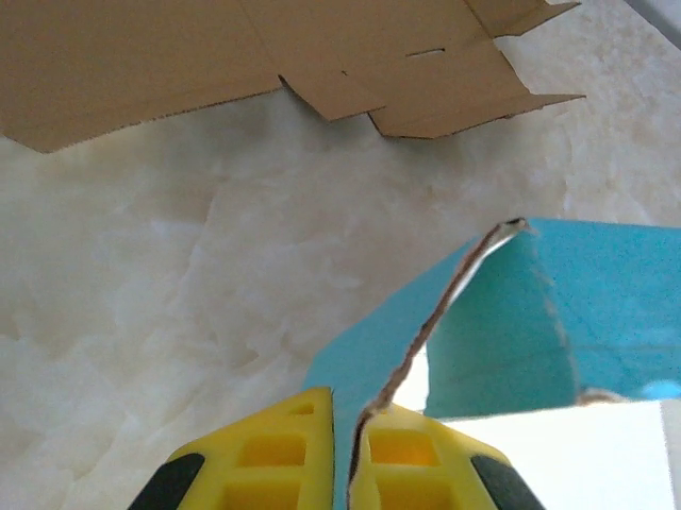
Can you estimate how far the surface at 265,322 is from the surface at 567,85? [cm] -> The distance is about 33.4 cm.
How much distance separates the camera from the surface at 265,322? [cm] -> Approximately 21.1 cm.
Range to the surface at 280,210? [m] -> Somewhere near 0.235 m.
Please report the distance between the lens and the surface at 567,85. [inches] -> I'd estimate 14.1 in.
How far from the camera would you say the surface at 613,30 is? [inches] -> The depth is 16.4 in.
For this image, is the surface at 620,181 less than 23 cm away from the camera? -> No
